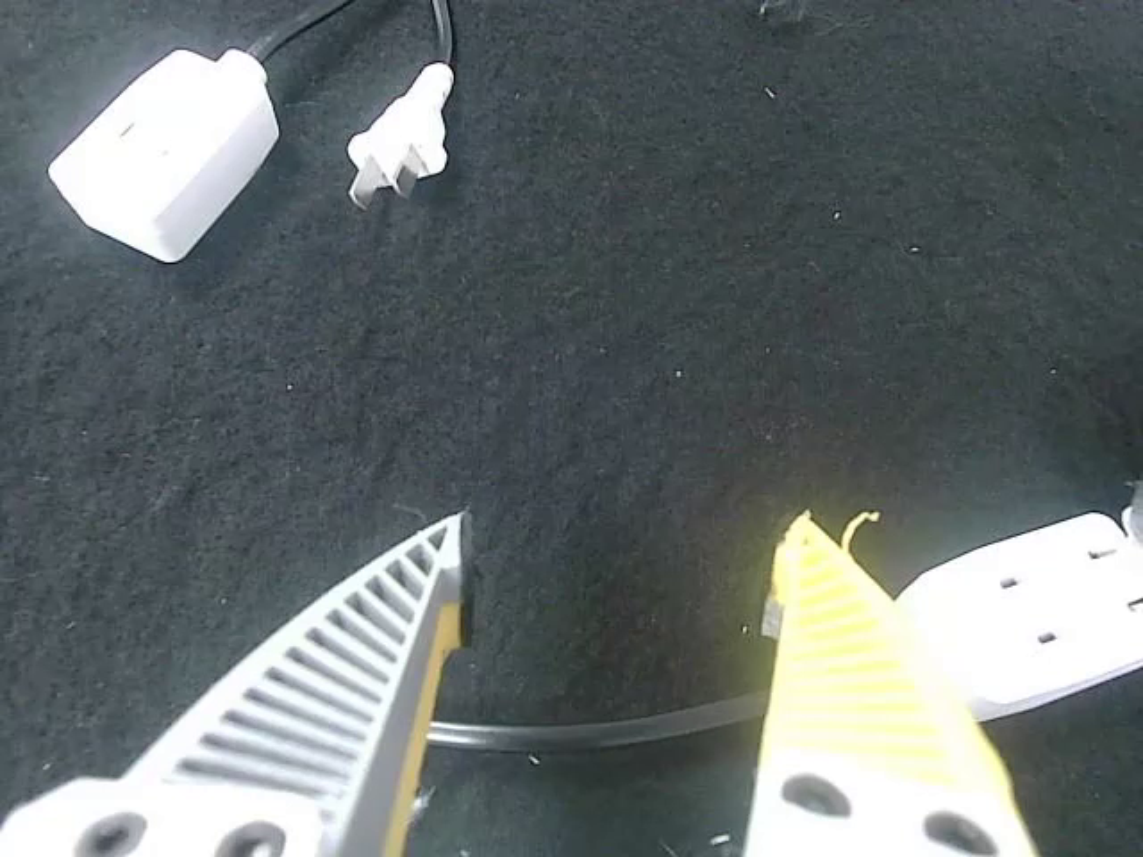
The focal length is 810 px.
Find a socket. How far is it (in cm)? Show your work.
Location: (1036, 607)
Opposite edges: (1010, 537), (1061, 697)
Apparent size = sqrt((1061 - 1010)^2 + (697 - 537)^2) = 168 px
True size ≈ 3.2 cm
Distance = focal length * true size / apparent size = 810 * 3.2 / 168 = 15.4 cm
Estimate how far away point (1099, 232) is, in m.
0.227
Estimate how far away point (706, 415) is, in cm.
19.6
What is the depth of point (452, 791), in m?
0.157
